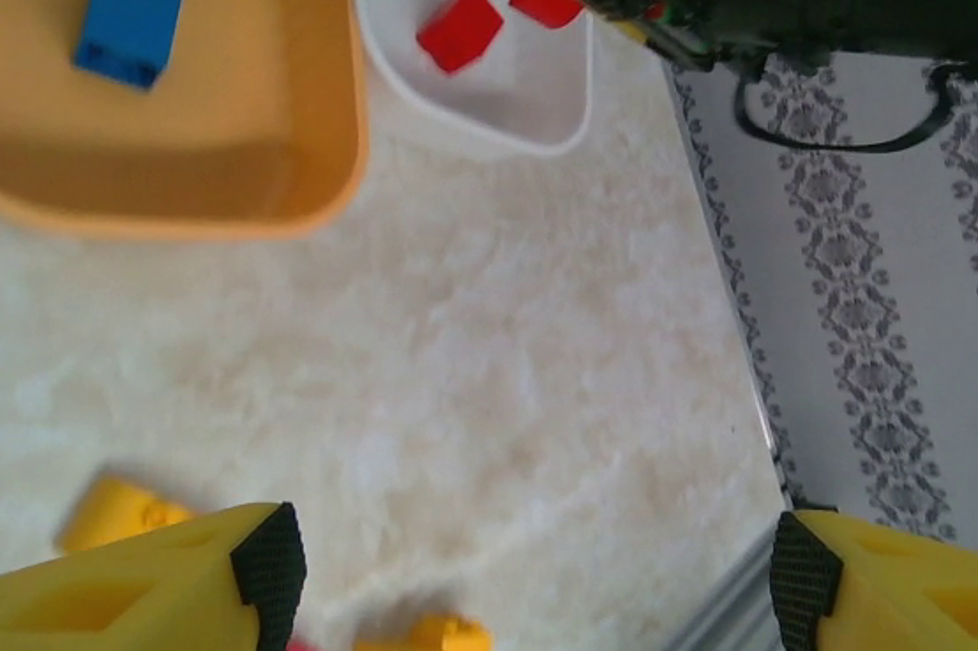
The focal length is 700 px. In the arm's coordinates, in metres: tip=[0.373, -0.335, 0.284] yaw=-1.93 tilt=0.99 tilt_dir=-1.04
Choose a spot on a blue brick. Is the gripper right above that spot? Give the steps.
Blue brick: at (133, 7)
Spot straight below the gripper: (92, 486)
Error right in the picture ~ -0.021 m, ignoring height (the point only appears right of the landing spot because of the viewpoint)
Error up in the picture ~ 0.192 m
Picture right, in the arm's axes = (cos(yaw), sin(yaw)) = (cos(-1.93), sin(-1.93)) = (-0.352, -0.936)
Picture up, in the arm's axes = (-sin(yaw), cos(yaw)) = (0.936, -0.352)
Move = error right * picture right + error up * picture up = -0.021 * (-0.352, -0.936) + 0.192 * (0.936, -0.352) = (0.187, -0.048) m
Goal = tip + move = (0.373, -0.335) + (0.187, -0.048) = (0.560, -0.383) m
Length of the move = sqrt(0.187**2 + (-0.048)**2) = 0.193 m
Lined up (within 0.02 m)? 0.193 >= 0.02, so no
